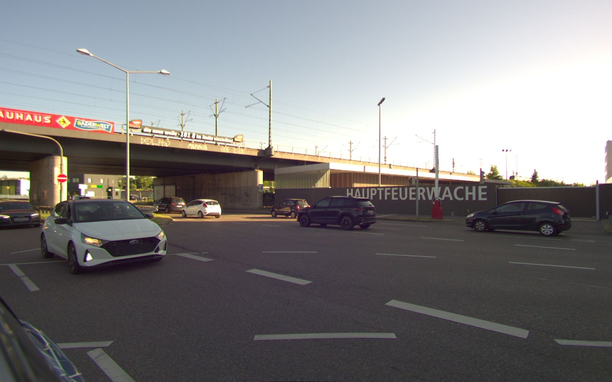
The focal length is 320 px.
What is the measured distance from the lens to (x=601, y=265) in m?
6.67

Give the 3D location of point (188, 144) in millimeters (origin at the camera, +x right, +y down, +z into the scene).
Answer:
(-11533, -4517, 32427)

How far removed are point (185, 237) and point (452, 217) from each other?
1939 cm

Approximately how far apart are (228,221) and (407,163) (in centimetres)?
4600

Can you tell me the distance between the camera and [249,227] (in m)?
16.8

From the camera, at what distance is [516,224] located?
536 inches

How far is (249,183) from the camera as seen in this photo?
39.9m

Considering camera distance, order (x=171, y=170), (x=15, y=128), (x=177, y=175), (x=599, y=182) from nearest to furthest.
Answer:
(x=599, y=182), (x=15, y=128), (x=171, y=170), (x=177, y=175)

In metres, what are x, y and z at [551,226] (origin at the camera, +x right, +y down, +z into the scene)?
(9.98, 1.43, 12.66)

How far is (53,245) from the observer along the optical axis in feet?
23.6

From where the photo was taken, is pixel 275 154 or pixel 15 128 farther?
pixel 275 154

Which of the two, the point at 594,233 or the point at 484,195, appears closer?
the point at 594,233

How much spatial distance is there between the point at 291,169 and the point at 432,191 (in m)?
15.8

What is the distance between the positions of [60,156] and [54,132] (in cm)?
256

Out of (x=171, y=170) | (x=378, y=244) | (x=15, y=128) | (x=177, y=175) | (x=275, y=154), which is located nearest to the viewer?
(x=378, y=244)

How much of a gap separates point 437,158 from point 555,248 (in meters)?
12.9

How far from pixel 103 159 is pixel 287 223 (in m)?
21.6

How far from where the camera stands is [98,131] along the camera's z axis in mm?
27257

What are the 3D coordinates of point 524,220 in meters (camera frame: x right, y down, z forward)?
(9.37, 1.25, 13.35)

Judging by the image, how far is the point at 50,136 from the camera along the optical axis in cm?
2508

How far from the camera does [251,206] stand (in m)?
39.6

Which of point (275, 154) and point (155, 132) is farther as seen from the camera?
point (275, 154)

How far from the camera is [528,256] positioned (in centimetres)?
785
